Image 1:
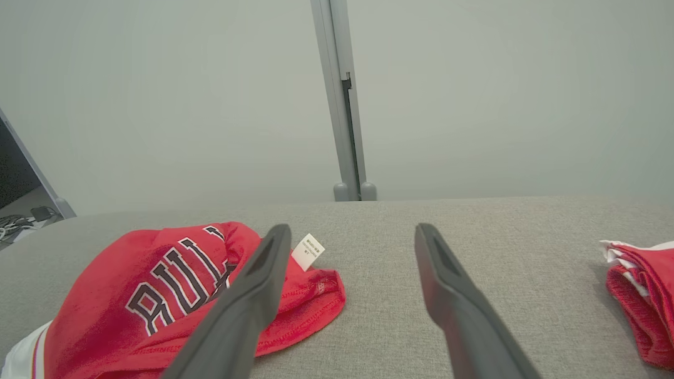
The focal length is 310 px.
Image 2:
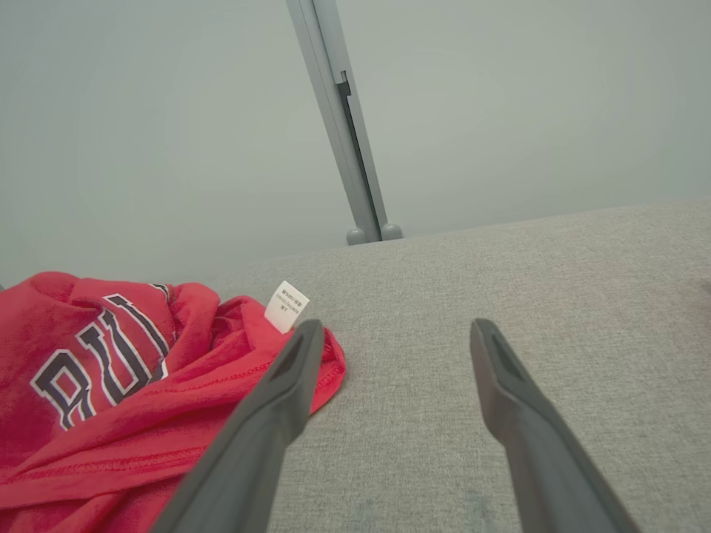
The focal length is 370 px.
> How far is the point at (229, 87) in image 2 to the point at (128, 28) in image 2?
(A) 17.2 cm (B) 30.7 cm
(A) 17.2 cm
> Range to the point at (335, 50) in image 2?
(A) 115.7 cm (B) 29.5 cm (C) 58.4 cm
(C) 58.4 cm
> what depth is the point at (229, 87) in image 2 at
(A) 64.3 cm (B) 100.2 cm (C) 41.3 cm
(A) 64.3 cm
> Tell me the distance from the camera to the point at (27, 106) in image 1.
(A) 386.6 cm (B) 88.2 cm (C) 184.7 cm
(B) 88.2 cm
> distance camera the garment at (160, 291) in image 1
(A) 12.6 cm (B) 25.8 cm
(B) 25.8 cm
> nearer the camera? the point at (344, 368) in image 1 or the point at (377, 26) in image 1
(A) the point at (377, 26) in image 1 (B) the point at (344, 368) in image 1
(B) the point at (344, 368) in image 1
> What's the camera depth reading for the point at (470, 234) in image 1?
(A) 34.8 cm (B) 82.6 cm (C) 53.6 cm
(A) 34.8 cm
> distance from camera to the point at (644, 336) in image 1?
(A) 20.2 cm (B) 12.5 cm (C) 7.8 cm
(A) 20.2 cm
